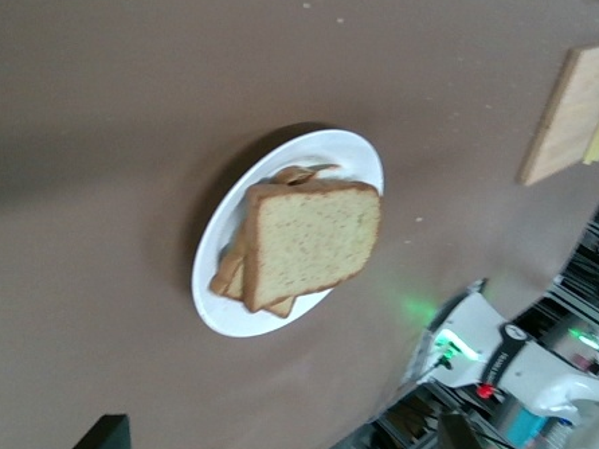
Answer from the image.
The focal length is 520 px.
fingertips to the plate at x=348, y=159: 35.6 cm.
